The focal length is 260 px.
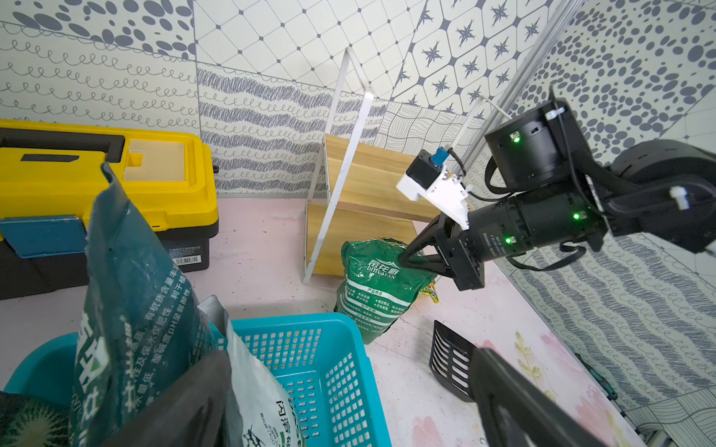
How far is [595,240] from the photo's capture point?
246mm

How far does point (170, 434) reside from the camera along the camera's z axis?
6.5cm

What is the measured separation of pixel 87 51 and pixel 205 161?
0.721 feet

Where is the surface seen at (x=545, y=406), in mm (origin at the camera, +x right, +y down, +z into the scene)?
(48, 44, 68)

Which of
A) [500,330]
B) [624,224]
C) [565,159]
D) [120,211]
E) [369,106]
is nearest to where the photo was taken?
[120,211]

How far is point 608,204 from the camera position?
0.216 meters

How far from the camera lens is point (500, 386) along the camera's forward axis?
8.2cm

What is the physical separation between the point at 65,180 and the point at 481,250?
1.597 ft

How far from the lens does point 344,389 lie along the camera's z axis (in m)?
0.357

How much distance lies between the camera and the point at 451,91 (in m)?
0.697

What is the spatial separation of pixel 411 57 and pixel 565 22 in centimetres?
42.8

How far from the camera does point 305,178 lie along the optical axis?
0.695m

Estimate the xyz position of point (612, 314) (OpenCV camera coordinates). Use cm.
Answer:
(58.9, 19.8, 62.1)

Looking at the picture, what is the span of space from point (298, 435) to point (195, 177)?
1.103 ft

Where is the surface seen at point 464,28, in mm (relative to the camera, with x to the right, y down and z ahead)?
(244, -419, 592)

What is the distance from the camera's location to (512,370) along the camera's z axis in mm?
82

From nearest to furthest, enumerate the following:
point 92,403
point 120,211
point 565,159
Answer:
1. point 92,403
2. point 120,211
3. point 565,159

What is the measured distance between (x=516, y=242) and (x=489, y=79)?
63.1 centimetres

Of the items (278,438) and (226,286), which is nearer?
(278,438)

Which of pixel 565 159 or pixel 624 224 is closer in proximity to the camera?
pixel 624 224

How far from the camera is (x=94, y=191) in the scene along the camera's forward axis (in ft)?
0.962

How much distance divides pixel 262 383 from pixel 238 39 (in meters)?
0.497

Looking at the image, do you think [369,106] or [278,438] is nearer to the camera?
[278,438]
